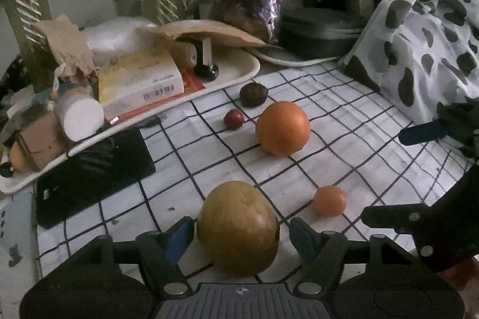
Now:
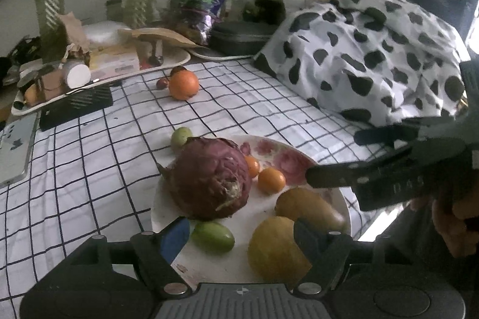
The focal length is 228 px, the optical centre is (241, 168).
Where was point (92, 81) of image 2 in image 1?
[108, 123]
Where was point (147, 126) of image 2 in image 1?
hidden
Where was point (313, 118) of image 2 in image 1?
[441, 162]
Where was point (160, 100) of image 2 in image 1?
[242, 157]
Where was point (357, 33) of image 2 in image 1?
[446, 29]
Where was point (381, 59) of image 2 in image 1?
[474, 65]
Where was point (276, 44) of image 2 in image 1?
[372, 44]
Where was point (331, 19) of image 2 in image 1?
[419, 9]
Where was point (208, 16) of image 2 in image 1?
[272, 0]
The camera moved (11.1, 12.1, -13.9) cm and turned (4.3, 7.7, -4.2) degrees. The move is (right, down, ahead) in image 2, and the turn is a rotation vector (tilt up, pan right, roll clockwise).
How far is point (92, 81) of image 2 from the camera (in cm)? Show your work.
Same point in image 1: (108, 123)
Lens distortion: too large to triangulate
Depth ≈ 35.0 cm
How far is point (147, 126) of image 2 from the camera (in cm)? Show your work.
Same point in image 1: hidden, so can't triangulate
Depth ≈ 31.1 cm
